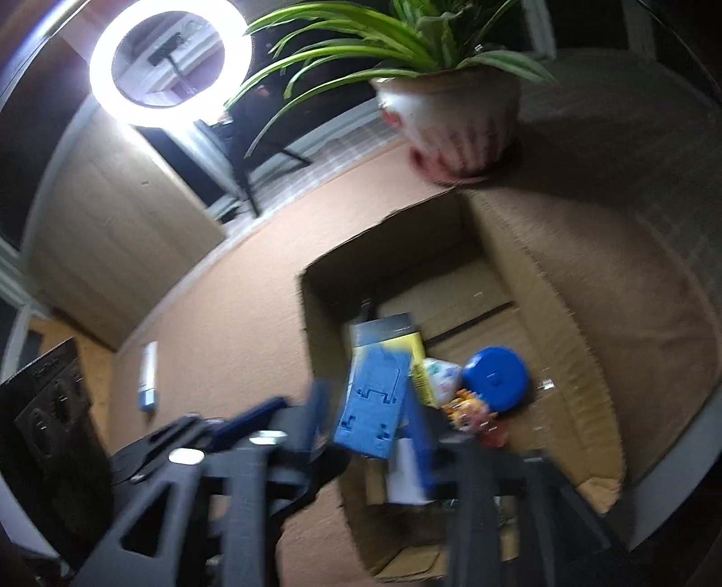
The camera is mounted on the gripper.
In this picture, how far from the camera is the white tube at (148, 377), in inches? Number only.

15.2

Judging from the image, how far is the blue round disc at (497, 377) from the white tube at (148, 377), in inches? Number only.

20.9

Which is closest to the camera between point (399, 313) and the blue round disc at (497, 377)?

blue round disc at (497, 377)

